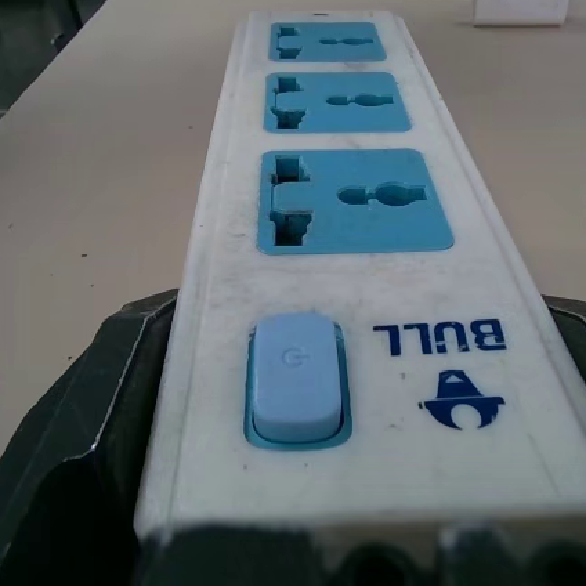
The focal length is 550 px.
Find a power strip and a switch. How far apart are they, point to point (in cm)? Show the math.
Power strip: pixel (372, 382), depth ≈ 6.8 cm
Switch: pixel (295, 389), depth ≈ 6.4 cm
Gap across the image ≈ 1.0 cm
Depth gap = 6.8 - 6.4 = 0.4 cm
Straight-line distance = √(gap across the image² + depth gap²) = √(1.0² + 0.4²) = 1.1 cm
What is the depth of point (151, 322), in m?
0.077
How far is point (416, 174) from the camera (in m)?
0.104
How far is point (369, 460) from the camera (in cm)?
6.1
